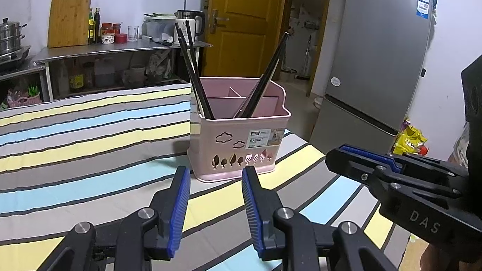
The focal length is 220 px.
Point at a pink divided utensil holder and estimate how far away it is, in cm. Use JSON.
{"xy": [224, 144], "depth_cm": 31.0}
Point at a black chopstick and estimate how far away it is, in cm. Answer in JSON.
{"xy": [246, 110], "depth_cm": 30.1}
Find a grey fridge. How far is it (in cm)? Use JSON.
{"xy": [376, 69], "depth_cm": 83.1}
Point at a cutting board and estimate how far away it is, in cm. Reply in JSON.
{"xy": [69, 14], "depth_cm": 111.9}
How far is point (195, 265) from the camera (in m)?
0.198
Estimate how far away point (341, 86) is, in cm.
102.2
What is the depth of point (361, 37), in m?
0.863
